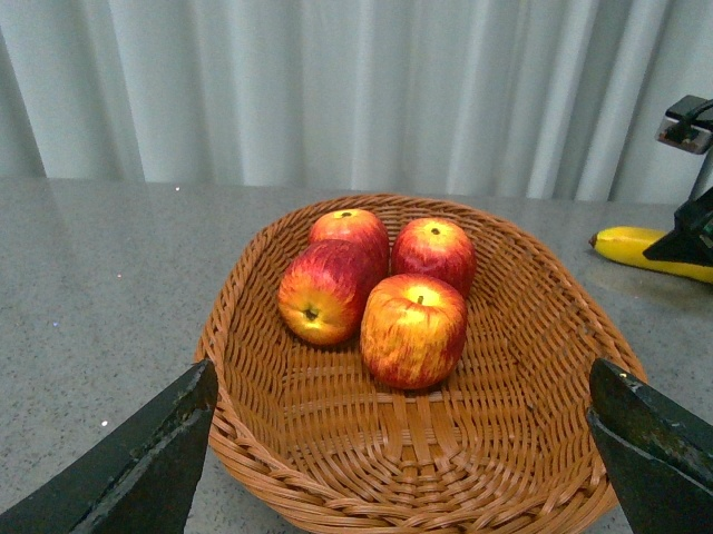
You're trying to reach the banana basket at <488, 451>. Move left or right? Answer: Right.
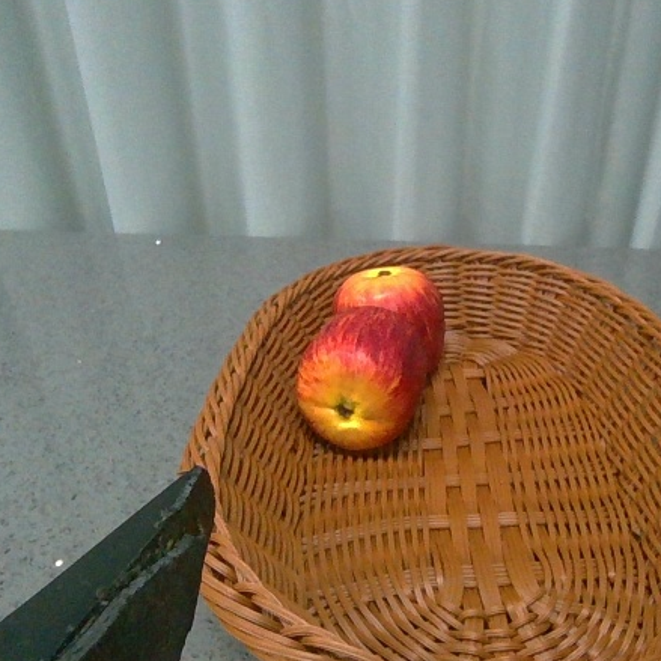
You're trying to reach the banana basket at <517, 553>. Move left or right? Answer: Right.
